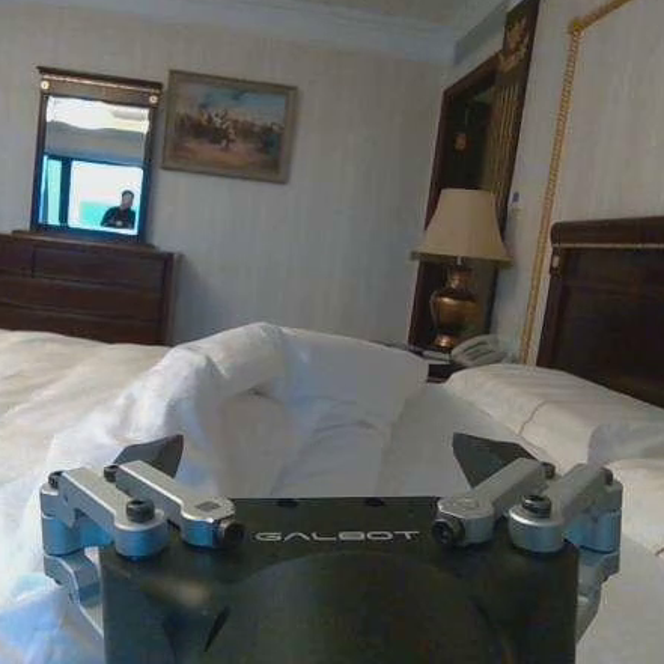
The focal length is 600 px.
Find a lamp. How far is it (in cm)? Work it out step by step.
Location: (462, 228)
Opposite edges: (432, 317), (491, 193)
Span in pixels = √((491 − 432)² + (317 − 193)²) = 137 px
Real span ≈ 57.6 cm
Depth = focal length × real span ÷ span in pixels = 600 × 57.6 ÷ 137 = 252.3 cm
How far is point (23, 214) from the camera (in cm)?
355.3
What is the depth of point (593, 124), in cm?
205.7
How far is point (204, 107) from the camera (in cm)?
358.1
